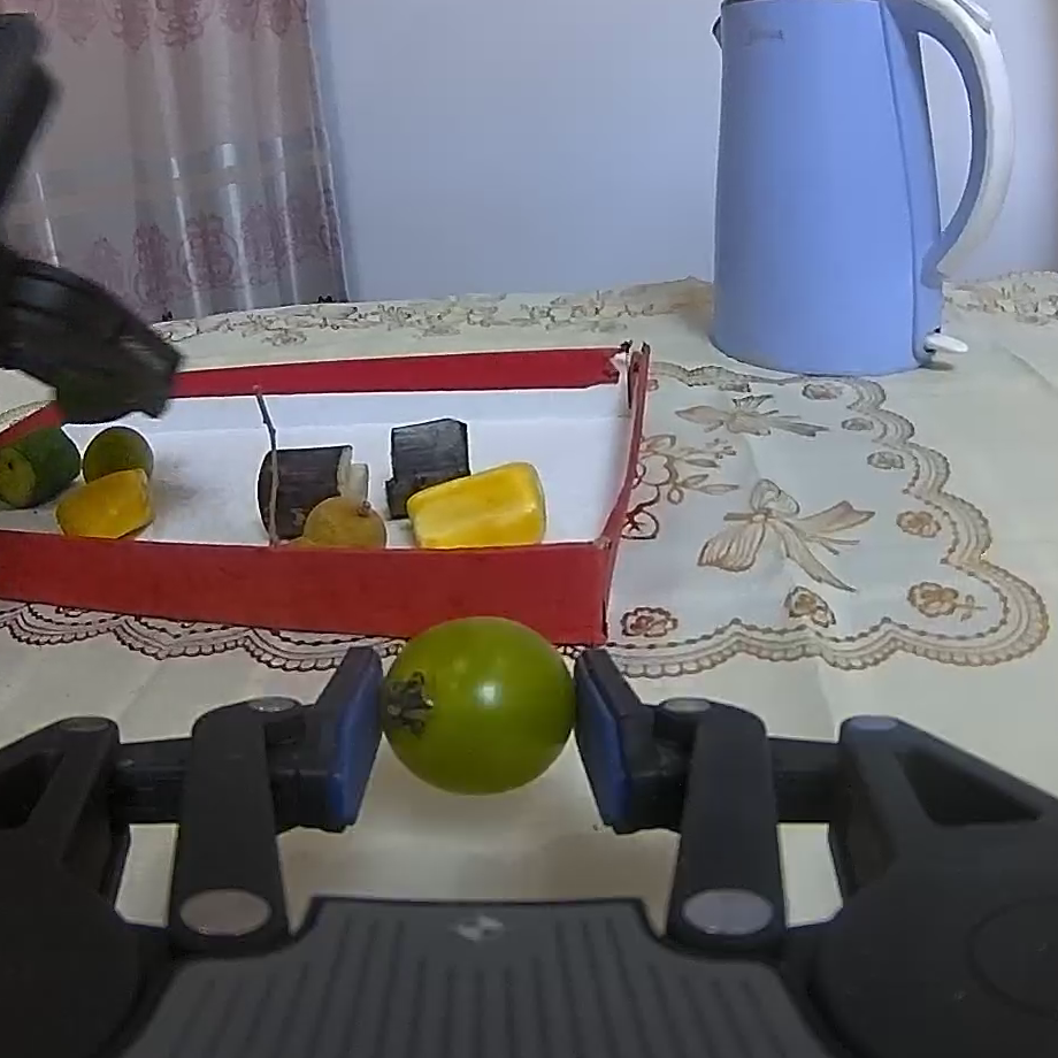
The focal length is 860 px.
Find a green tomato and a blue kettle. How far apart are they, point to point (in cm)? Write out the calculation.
Green tomato: at (480, 720), depth ≈ 12.3 cm
Blue kettle: at (836, 189), depth ≈ 43.4 cm
Gap in the image plane ≈ 27.6 cm
Depth gap = 43.4 - 12.3 = 31.1 cm
Distance = sqrt(gap in the image plane^2 + depth gap^2) = sqrt(27.6^2 + 31.1^2) = 41.6 cm
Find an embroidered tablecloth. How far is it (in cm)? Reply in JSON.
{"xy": [963, 534], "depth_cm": 28.1}
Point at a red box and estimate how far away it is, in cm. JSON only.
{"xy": [273, 585], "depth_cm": 26.2}
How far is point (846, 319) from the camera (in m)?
0.454
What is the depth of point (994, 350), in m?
0.474
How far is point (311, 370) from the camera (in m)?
0.441
